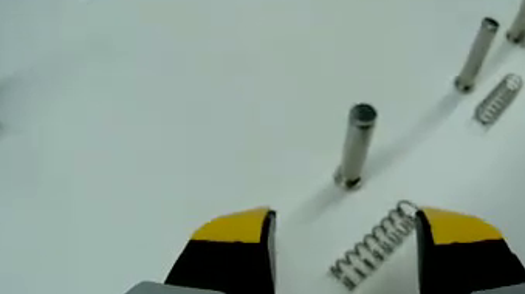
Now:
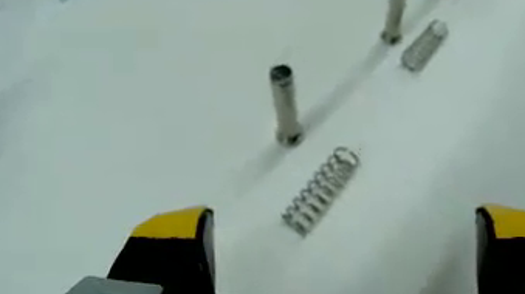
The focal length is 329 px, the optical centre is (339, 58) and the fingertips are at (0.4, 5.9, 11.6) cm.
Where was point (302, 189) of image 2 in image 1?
[357, 242]
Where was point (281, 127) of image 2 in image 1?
[342, 169]
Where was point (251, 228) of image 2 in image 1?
[297, 274]
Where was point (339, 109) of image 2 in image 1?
[406, 156]
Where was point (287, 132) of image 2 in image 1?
[348, 175]
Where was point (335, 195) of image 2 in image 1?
[393, 253]
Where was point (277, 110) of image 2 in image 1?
[346, 151]
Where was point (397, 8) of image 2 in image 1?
[479, 56]
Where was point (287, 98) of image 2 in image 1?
[363, 141]
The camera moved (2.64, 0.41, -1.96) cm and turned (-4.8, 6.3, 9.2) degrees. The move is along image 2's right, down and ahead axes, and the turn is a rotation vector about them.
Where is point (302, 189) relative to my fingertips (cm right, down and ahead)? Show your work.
In image 1: (357, 242)
Lens distortion: too large to triangulate
Depth ~ 17.2 cm
Right of the camera ~ -2.1 cm
Down from the camera ~ 7.3 cm
From the fingertips = (right, down, depth) - fingertips = (-2.1, 7.3, 17.2) - (0.4, 5.9, 11.6) = (-2.5, 1.4, 5.6) cm
Is that point where the fingertips would close? no
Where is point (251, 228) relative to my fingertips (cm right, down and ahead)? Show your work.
In image 1: (297, 274)
Lens distortion: too large to triangulate
Depth ~ 15.4 cm
Right of the camera ~ -4.7 cm
Down from the camera ~ 9.0 cm
From the fingertips = (right, down, depth) - fingertips = (-4.7, 9.0, 15.4) - (0.4, 5.9, 11.6) = (-5.1, 3.1, 3.8) cm
Is that point where the fingertips would close? no
